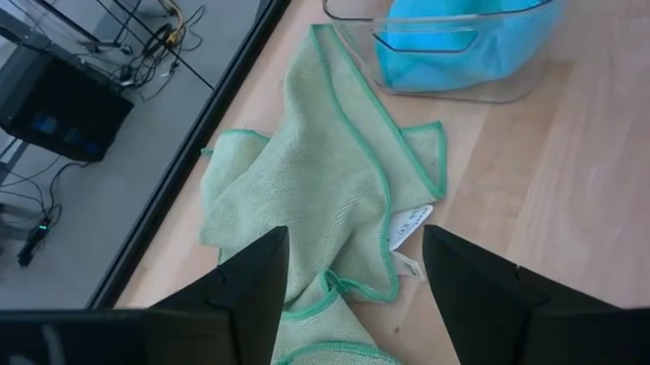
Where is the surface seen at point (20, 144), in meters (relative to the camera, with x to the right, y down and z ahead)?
(-1.990, -0.266, 2.107)

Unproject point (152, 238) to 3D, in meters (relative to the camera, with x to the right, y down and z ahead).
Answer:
(-0.210, 0.064, 0.392)

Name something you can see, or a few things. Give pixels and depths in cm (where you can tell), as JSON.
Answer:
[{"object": "clear tray", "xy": [458, 86]}, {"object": "pale sage green towel", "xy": [325, 183], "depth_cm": 28.8}, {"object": "bright blue towel", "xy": [458, 41], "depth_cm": 26.1}]

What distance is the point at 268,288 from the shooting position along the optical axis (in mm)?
80

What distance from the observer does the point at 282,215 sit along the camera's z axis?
10.25 inches

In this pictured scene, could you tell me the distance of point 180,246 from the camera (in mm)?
368

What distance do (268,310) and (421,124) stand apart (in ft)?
0.84

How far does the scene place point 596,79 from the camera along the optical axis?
0.25m

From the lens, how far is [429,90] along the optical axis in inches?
11.83

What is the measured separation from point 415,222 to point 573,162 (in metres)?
0.12

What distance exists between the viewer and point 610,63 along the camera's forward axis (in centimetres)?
25.0

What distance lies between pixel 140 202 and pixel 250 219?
180.0 cm

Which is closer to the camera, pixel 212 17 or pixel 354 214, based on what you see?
pixel 354 214

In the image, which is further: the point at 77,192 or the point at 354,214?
the point at 77,192

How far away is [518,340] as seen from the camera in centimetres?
6.2

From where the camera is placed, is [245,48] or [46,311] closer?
[46,311]

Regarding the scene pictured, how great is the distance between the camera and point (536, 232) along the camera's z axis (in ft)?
0.75

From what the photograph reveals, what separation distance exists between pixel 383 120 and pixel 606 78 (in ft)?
0.57
